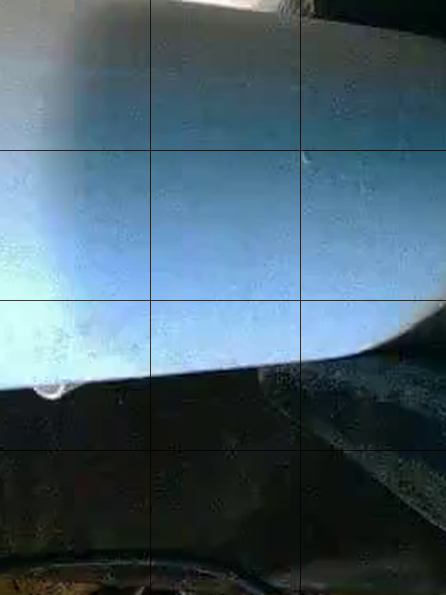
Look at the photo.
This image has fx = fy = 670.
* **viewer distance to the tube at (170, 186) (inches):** 2
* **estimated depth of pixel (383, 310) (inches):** 3
